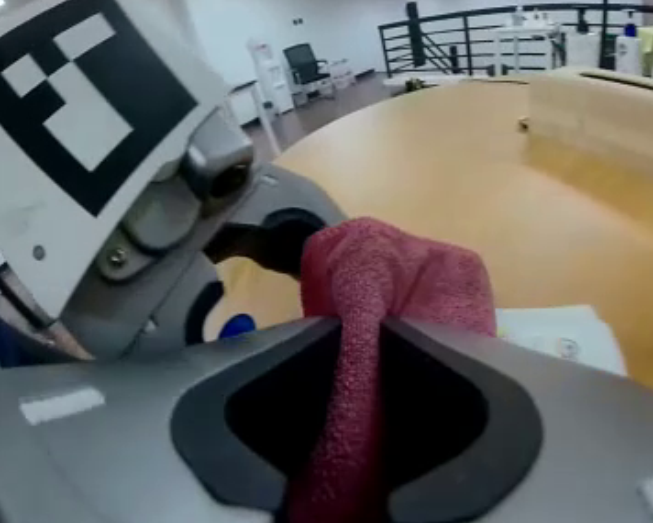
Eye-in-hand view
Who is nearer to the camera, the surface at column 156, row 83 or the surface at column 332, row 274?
The surface at column 156, row 83
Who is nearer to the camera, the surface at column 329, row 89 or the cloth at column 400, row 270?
The cloth at column 400, row 270
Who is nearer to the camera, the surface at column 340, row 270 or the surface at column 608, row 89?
The surface at column 340, row 270
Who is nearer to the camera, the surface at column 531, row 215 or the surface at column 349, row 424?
The surface at column 349, row 424
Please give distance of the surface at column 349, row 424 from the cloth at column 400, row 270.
6.4 centimetres
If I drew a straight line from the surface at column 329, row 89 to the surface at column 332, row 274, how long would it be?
470.2 centimetres
